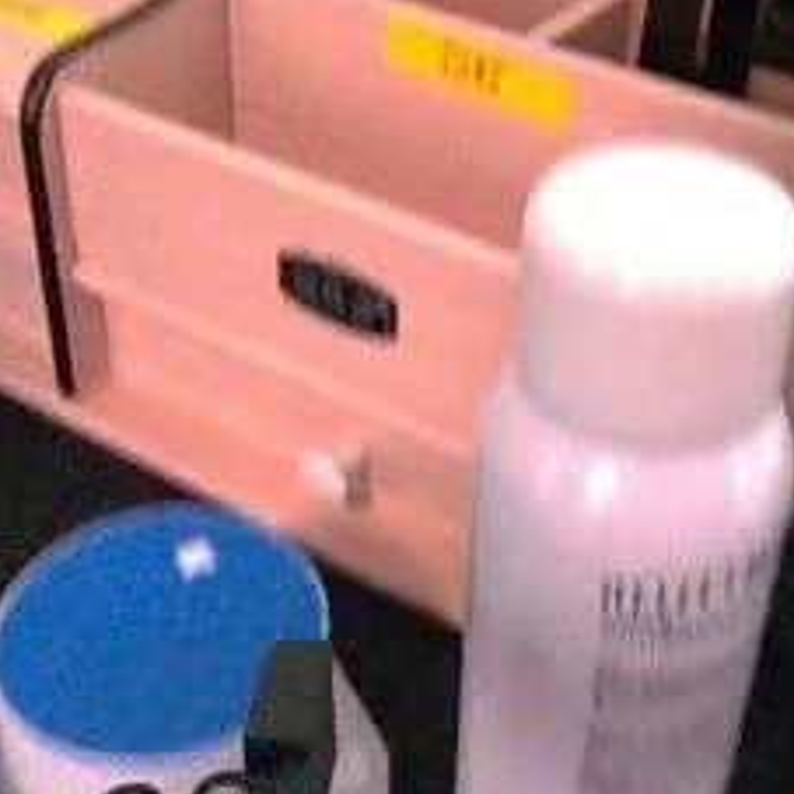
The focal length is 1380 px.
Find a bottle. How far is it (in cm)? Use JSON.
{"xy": [617, 575], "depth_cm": 17.5}
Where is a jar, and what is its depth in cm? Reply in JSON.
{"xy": [155, 662], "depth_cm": 21.8}
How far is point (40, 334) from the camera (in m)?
0.357
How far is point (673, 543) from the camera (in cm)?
17.3
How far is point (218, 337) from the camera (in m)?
0.307
